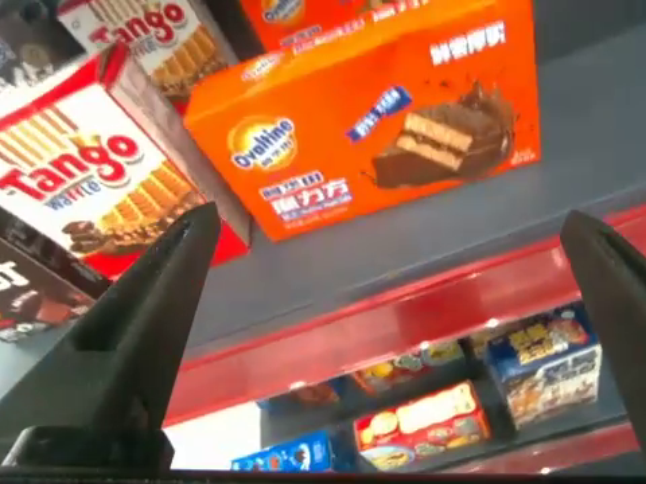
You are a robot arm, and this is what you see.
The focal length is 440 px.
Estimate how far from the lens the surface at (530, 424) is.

Depth: 47.6 centimetres.

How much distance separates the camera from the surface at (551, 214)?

Close to 21.1 centimetres.

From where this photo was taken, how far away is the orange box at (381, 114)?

21.3 centimetres.

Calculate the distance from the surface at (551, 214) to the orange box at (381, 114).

Roughly 9.7 centimetres in a straight line.

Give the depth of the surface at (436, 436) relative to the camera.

46.6 centimetres from the camera.

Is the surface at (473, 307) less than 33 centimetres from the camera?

yes

